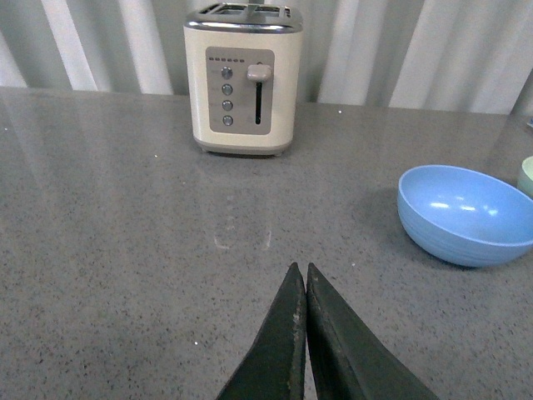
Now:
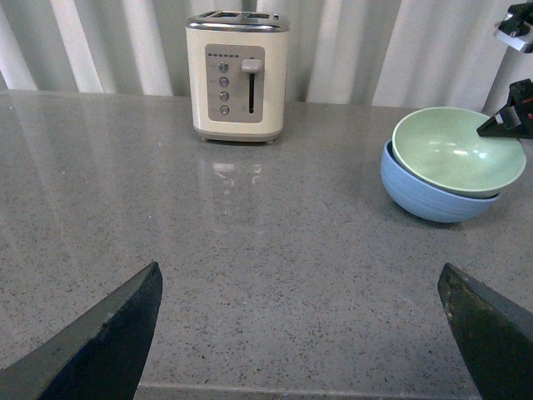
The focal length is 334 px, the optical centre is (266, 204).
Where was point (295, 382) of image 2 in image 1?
out of view
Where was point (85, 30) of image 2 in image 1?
[76, 23]
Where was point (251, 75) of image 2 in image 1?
[259, 83]
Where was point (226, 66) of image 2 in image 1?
[229, 72]
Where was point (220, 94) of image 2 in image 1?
[223, 103]
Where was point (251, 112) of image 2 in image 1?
[257, 122]
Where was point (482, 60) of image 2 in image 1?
[515, 58]
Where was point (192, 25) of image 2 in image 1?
[192, 24]
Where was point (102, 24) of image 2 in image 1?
[95, 16]
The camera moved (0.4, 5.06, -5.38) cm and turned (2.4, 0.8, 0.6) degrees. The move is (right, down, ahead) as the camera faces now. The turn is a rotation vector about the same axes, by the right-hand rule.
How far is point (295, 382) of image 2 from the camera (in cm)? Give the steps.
Match in image 1: out of view, so can't triangulate
Depth by eye ≈ 22.1 cm
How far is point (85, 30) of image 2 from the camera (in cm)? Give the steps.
Match in image 1: (76, 23)
Lens distortion: small
Corrected for the turn = (76, 23) rotated by (-2.4, -0.8, -0.6) degrees = (72, 41)
Disparity in x = 72 - 85 = -13 px
Pixels from centre = 72 - 266 = -194 px
Depth = (focal length × move right - pixels from centre × move ahead) / disparity = (334 × 0.4 - (-194) × (-5.38)) / (-13) = (133.6 - 1043.72) / (-13) = -910.12 / (-13) = 70.0 cm
